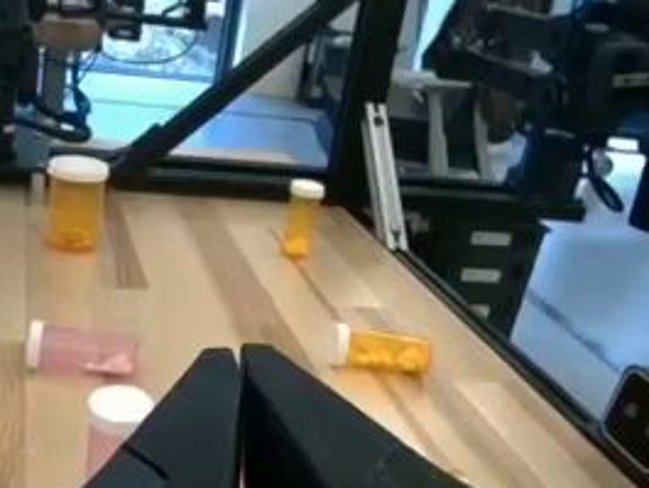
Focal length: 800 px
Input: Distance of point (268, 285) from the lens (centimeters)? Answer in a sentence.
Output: In camera coordinates, point (268, 285) has a depth of 61.8 cm.
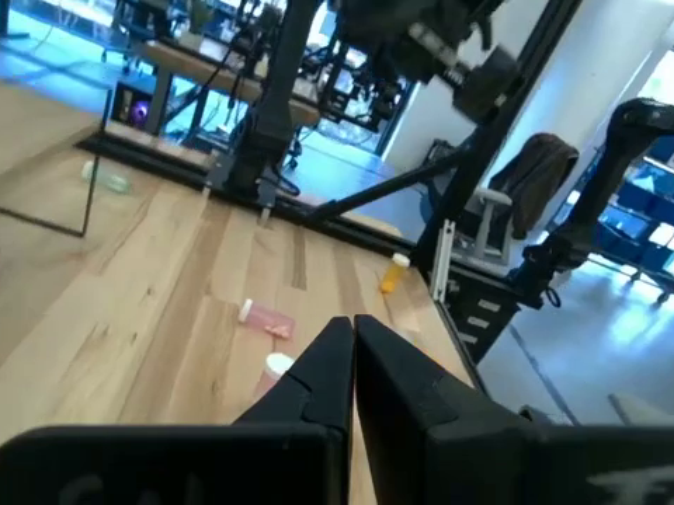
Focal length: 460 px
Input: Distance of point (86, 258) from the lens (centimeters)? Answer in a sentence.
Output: In camera coordinates, point (86, 258) has a depth of 49.4 cm.
